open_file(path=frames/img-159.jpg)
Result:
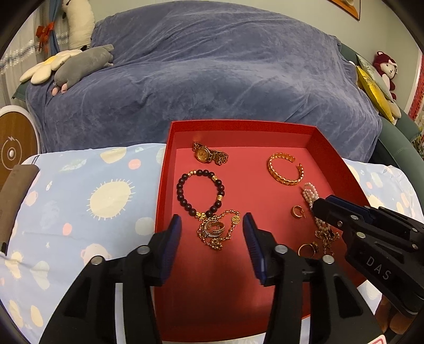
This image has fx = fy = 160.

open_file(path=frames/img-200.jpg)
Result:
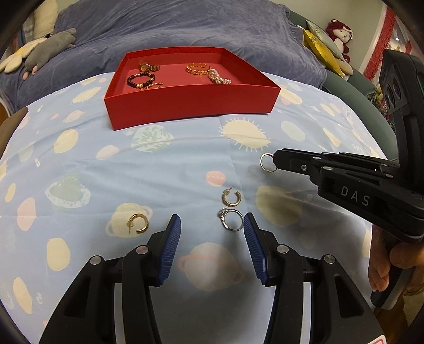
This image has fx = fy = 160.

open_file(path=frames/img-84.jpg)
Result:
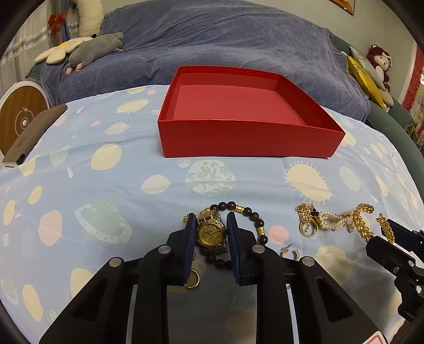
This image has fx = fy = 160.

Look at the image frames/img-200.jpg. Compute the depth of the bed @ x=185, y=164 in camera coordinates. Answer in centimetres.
Seen from the camera, the bed @ x=185, y=164 lies at a depth of 16.5 cm.

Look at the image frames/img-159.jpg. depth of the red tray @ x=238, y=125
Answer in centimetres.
The picture puts the red tray @ x=238, y=125 at a depth of 22.6 cm.

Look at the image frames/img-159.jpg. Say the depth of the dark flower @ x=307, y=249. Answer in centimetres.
Looking through the camera, the dark flower @ x=307, y=249 is about 15.0 cm away.

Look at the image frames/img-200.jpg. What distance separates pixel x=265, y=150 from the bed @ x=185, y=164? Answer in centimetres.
Measured in 3D, the distance from pixel x=265, y=150 to the bed @ x=185, y=164 is 10.0 cm.

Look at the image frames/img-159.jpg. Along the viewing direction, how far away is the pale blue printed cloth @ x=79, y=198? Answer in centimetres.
The camera depth at the pale blue printed cloth @ x=79, y=198 is 17.1 cm.

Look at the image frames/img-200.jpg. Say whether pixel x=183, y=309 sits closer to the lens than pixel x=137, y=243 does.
yes

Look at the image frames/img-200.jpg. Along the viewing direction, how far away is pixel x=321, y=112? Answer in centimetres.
The z-distance from the camera to pixel x=321, y=112 is 31.9 cm.

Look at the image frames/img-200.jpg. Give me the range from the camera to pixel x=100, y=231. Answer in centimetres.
The estimated depth of pixel x=100, y=231 from the camera is 11.3 cm.

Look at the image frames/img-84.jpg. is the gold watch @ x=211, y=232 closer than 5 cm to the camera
no

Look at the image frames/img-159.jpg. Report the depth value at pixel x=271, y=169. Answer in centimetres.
Pixel x=271, y=169 lies at roughly 21.9 cm from the camera.

